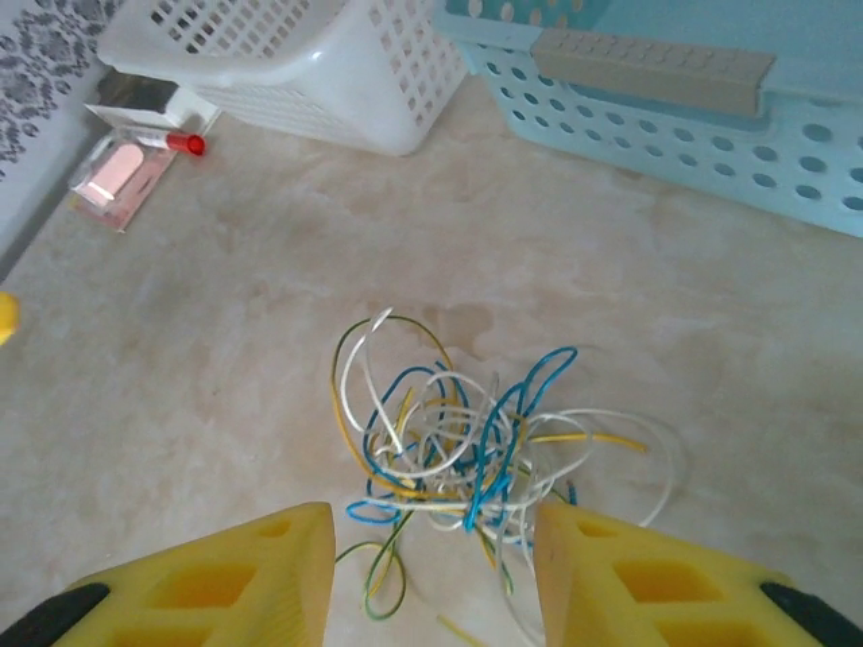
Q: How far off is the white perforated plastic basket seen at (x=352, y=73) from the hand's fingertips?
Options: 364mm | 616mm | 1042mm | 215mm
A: 215mm
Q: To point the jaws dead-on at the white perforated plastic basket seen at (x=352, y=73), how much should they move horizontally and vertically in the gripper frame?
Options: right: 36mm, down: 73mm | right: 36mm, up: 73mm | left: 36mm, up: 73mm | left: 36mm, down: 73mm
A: left: 36mm, up: 73mm
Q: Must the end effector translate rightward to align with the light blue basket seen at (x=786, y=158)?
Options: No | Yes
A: Yes
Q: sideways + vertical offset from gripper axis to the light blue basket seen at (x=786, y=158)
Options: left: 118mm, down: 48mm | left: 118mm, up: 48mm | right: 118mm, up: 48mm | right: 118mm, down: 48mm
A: right: 118mm, up: 48mm
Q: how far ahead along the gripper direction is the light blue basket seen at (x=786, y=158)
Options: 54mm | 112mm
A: 112mm
